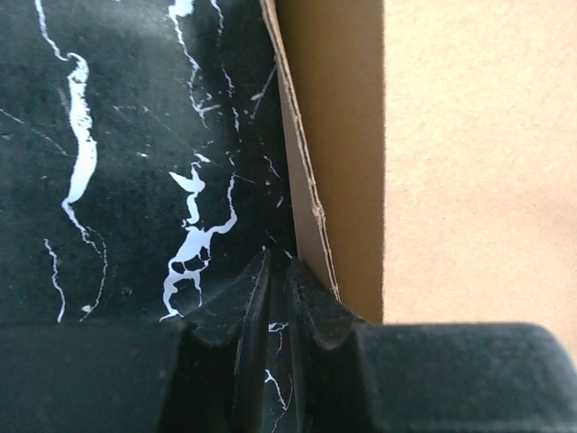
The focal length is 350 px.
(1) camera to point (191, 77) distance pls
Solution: 0.12 m
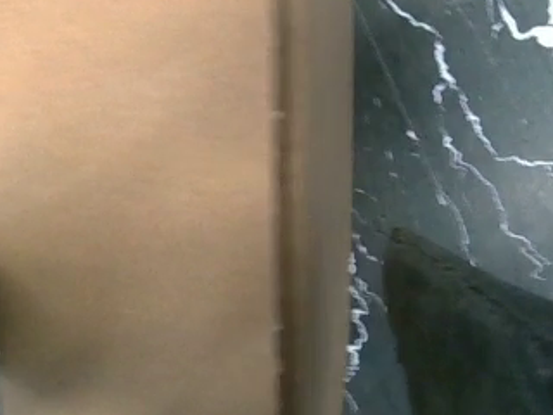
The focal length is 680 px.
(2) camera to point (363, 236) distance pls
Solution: 0.30 m
